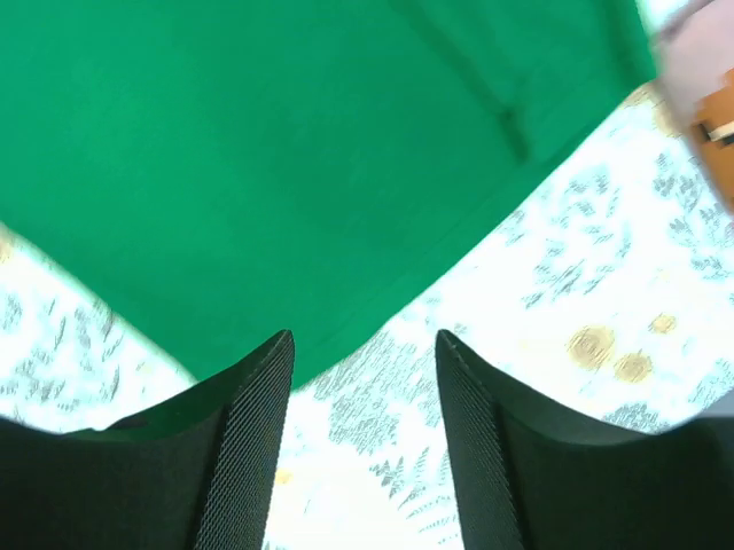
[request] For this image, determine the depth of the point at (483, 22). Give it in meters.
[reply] approx. 0.25 m
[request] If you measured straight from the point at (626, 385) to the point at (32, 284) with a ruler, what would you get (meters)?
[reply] approx. 0.42 m
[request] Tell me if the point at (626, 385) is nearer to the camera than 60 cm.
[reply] yes
